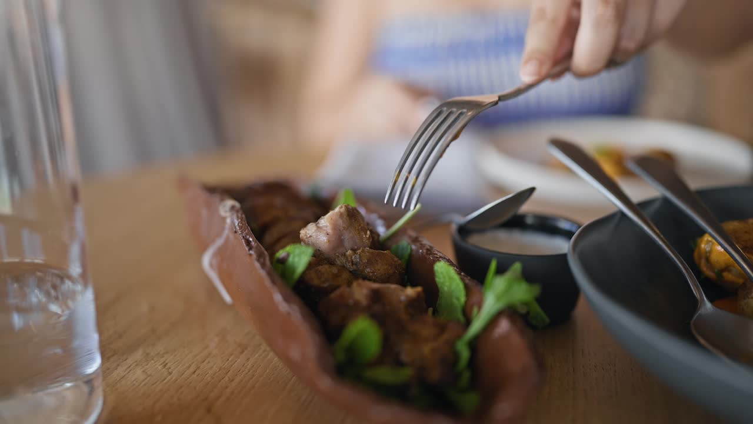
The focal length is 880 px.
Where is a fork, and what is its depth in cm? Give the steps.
Position in the image: (445, 134)
Opposite edges: (384, 198), (615, 62)
Span in pixels = √((615 − 384)² + (198 − 62)²) = 268 px
Physical span ≈ 14.0 cm
Depth = focal length × physical span / span in pixels = 880 × 14.0 / 268 = 46.0 cm
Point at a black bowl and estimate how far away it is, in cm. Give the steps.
Position in the image: (532, 265)
Opposite edges: (452, 230), (579, 292)
Span in pixels = √((579 − 452)² + (292 − 230)²) = 141 px
Physical span ≈ 7.4 cm
Depth = focal length × physical span / span in pixels = 880 × 7.4 / 141 = 46.2 cm
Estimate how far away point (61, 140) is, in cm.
46.5
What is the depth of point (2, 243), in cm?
45.0
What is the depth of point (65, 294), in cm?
44.5
